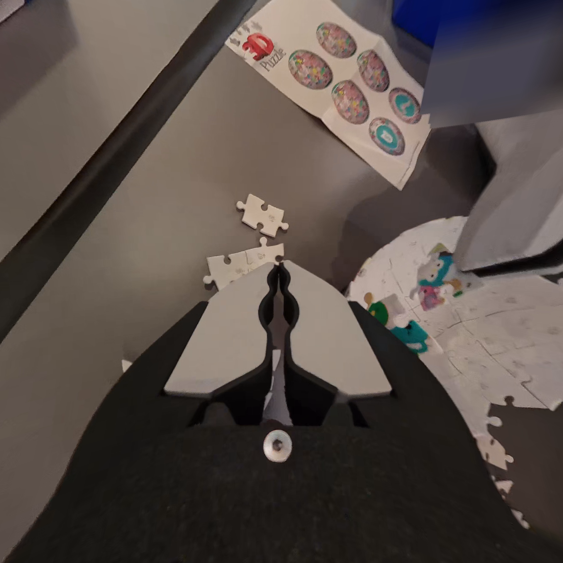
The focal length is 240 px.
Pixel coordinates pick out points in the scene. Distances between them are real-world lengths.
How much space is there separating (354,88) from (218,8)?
14.2 centimetres

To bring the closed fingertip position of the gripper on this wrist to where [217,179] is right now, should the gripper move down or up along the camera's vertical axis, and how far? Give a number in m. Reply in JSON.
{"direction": "up", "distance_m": 0.069}

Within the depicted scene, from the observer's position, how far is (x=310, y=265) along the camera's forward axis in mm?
192

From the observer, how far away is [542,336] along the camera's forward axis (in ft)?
0.48

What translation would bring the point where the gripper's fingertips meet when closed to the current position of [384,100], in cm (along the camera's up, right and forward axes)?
(18.6, 11.2, 11.2)

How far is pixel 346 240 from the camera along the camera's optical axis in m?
0.21

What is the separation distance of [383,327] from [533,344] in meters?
0.14

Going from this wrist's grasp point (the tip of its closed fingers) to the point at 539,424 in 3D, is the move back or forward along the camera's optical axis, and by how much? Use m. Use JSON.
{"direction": "forward", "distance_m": 0.094}

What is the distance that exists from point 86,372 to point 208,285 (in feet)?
0.27

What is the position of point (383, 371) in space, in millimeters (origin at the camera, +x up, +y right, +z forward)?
(-26, 29, 68)

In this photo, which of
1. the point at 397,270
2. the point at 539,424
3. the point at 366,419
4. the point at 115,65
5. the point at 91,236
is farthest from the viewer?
the point at 539,424

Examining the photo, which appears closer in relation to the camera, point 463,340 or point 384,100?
point 463,340

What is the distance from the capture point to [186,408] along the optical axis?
59mm

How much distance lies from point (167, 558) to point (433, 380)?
0.225 feet

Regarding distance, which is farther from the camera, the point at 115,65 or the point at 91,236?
the point at 115,65

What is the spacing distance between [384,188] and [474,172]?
5.64 inches

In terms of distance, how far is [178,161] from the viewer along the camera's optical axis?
174mm

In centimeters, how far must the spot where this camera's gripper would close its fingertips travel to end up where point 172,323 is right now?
7.9

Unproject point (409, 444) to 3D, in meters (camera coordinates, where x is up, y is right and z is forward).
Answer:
(-0.036, 0.028, 0.052)

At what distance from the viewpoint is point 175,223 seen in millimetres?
166

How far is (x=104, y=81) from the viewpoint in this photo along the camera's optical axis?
0.552 feet

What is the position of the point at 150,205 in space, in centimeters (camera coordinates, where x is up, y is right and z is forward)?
(5.2, -9.0, 16.3)

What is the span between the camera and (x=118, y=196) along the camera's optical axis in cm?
15.8

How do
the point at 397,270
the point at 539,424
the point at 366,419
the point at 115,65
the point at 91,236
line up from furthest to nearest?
the point at 539,424 > the point at 115,65 > the point at 91,236 > the point at 397,270 > the point at 366,419

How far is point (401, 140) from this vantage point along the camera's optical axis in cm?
25.3

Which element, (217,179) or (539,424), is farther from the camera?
(539,424)

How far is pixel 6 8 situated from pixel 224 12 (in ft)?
0.50
